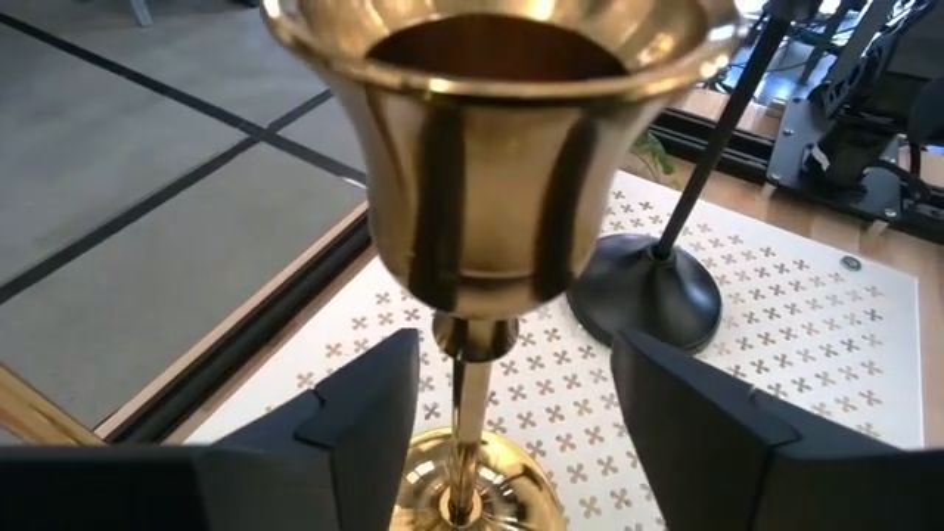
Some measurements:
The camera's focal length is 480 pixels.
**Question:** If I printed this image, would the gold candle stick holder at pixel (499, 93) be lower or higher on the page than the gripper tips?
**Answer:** Higher.

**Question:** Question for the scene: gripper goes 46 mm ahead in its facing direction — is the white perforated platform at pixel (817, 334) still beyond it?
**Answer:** Yes.

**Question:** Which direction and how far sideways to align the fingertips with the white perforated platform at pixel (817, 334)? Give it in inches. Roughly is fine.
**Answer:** 6 in to the right.

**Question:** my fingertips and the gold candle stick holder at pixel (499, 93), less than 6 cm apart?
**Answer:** No.

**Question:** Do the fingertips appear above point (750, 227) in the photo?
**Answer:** No.

